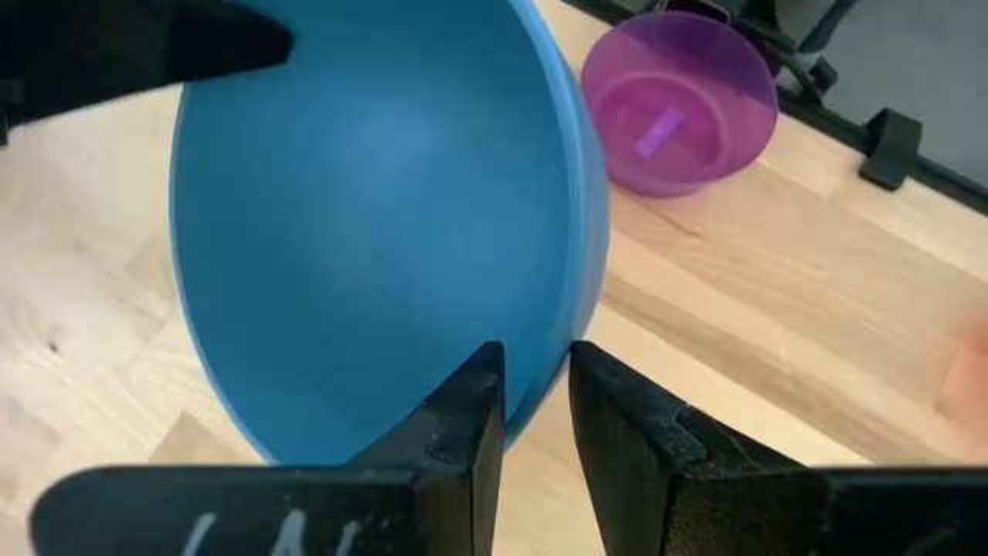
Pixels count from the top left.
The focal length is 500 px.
the purple bowl at (678, 101) in-plane TCP correction (cm; count left and up as positive):
(-11, +6)
jaw tips to the purple bowl at (678, 101) forward along the gripper's pointing direction (cm):
27
